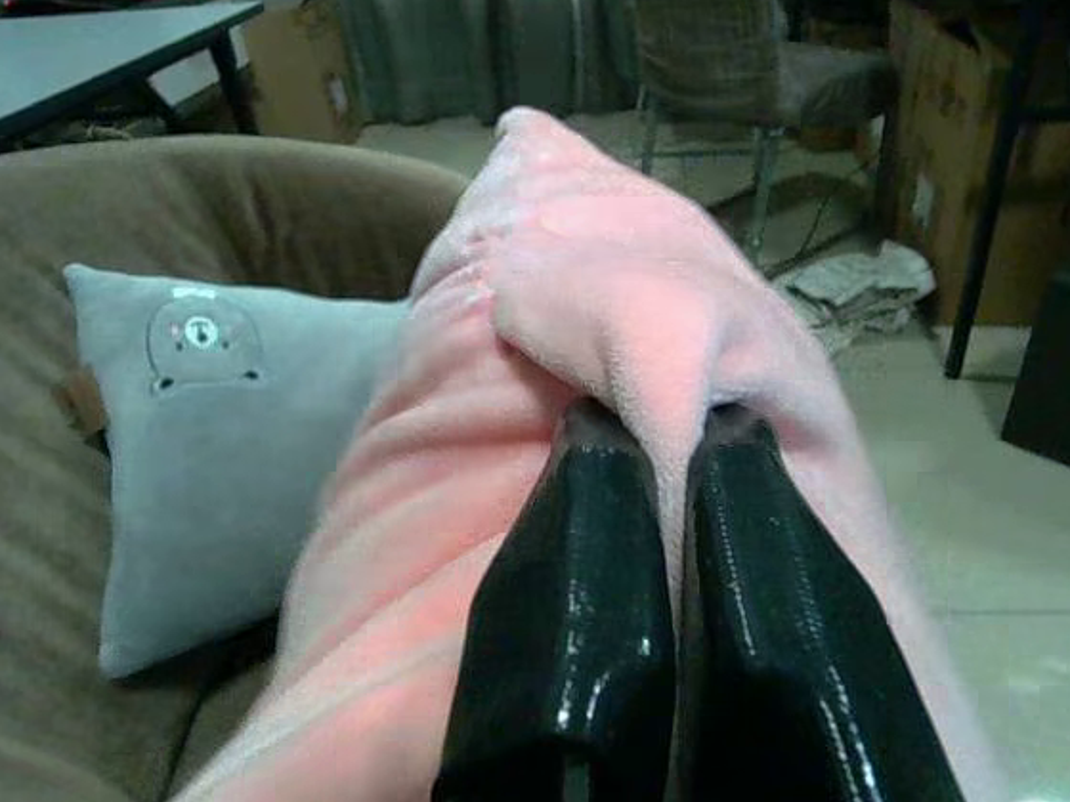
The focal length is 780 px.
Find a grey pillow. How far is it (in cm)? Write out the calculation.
Location: (234, 386)
Endpoints: (194, 646), (236, 287)
Apparent size = √((236 - 194)² + (646 - 287)²) = 361 px
Real size ≈ 24.6 cm
Distance from the camera = focal length · real size / apparent size = 780 · 24.6 / 361 = 53.2 cm
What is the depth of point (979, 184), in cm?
130.1
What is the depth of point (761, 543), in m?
0.07
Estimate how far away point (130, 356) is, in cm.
51.2
